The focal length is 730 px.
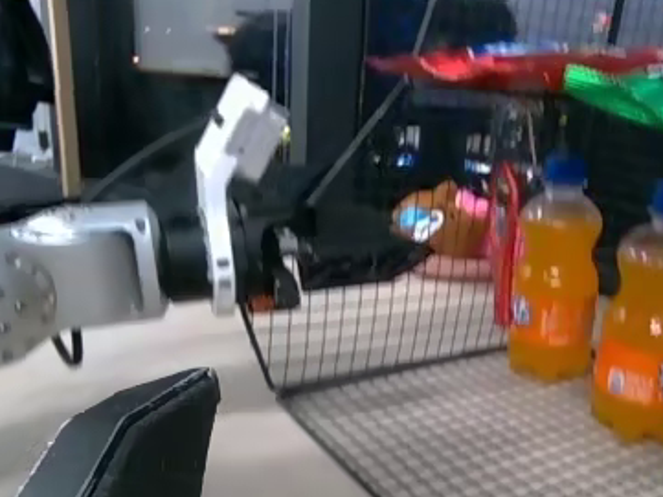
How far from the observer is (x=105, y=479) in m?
0.070

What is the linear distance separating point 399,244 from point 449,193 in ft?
1.273

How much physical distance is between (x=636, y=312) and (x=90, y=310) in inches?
11.72

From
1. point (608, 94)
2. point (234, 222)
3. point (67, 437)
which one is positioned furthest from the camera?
point (234, 222)

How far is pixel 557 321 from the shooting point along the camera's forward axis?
491mm

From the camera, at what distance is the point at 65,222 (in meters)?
0.361

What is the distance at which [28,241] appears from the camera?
339mm

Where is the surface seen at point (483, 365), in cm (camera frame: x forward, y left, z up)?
(53.2, -11.4, -8.7)

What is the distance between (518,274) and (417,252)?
0.362ft

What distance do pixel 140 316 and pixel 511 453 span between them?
8.81 inches

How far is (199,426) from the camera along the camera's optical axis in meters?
0.094

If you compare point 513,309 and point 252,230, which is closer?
point 252,230

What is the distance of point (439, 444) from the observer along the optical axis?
1.388ft

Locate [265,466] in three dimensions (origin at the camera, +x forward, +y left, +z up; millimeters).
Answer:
(395, 36, -120)

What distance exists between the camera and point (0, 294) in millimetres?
325

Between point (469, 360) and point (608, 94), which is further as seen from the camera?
point (469, 360)

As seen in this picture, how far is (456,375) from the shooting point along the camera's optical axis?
1.693 feet

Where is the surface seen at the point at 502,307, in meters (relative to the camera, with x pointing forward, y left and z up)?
(0.594, -0.142, -0.049)

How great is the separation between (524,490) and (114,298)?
0.773 ft

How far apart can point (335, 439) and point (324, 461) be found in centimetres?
2.4

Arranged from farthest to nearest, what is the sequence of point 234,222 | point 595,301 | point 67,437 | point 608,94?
point 595,301 > point 234,222 > point 608,94 > point 67,437

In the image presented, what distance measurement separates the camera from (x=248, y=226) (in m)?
0.377

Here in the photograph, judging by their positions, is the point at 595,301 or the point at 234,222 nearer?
the point at 234,222
